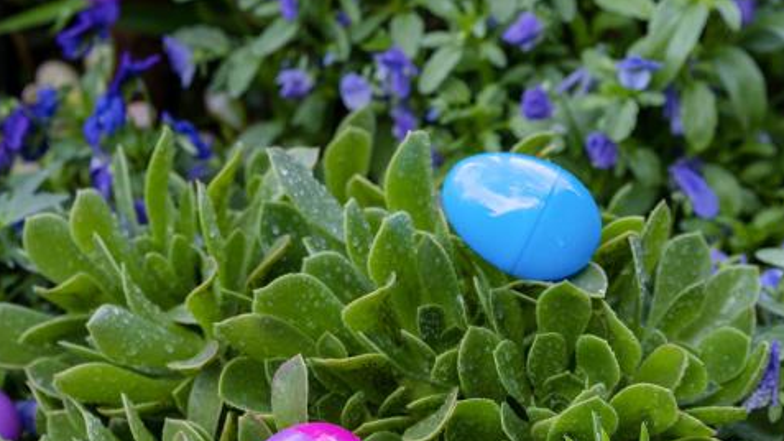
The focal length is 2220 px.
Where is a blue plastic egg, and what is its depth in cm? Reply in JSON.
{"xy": [523, 214], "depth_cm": 77.0}
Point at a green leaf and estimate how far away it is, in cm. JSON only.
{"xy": [0, 334], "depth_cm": 85.4}
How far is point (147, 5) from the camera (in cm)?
112.3
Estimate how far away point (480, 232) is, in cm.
77.9
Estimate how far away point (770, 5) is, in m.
1.015
